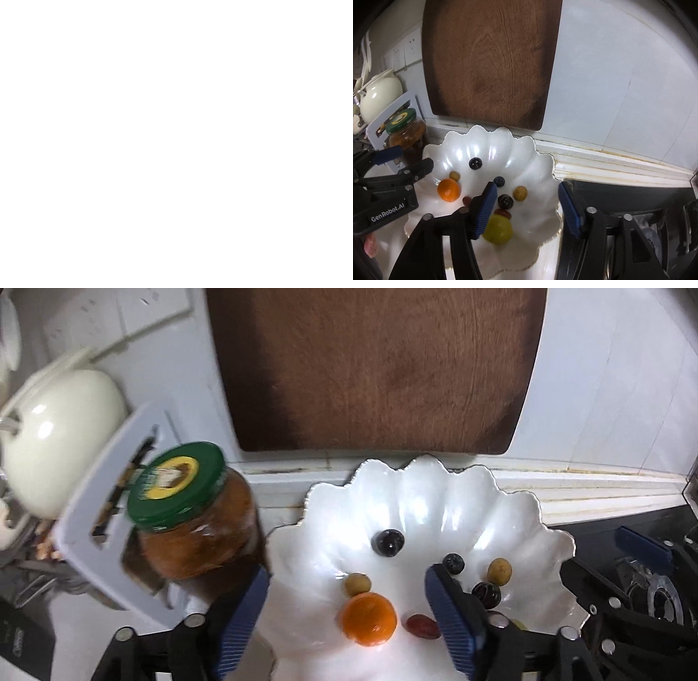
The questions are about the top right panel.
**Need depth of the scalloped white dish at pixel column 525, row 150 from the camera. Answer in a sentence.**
The distance from the camera to the scalloped white dish at pixel column 525, row 150 is 271 mm.

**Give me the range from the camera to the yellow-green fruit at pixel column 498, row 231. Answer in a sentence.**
From where the picture was taken, the yellow-green fruit at pixel column 498, row 231 is about 154 mm away.

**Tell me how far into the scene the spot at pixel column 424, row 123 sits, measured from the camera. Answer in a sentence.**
Looking through the camera, the spot at pixel column 424, row 123 is about 221 mm away.

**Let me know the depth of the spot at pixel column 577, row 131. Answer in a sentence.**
From the lens, the spot at pixel column 577, row 131 is about 270 mm away.

